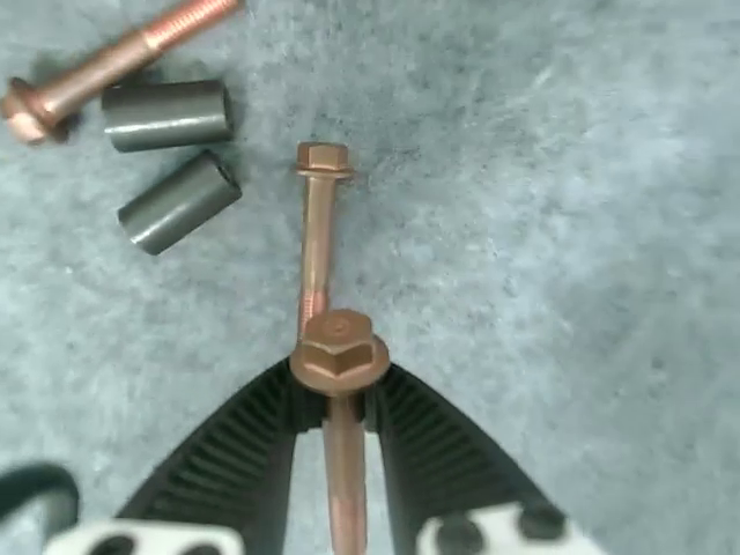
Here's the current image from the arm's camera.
the surface at (59,82) vs the surface at (171,405) nearer camera	surface at (59,82)
far object the held bolt located at (338,350) vs the loose bolt located at (315,231)	loose bolt
closer: the surface at (141,106) or the surface at (2,454)	surface at (141,106)
distance camera to the surface at (581,281) (metres)	0.195
the surface at (502,337) distance from viewpoint (metres)	0.198
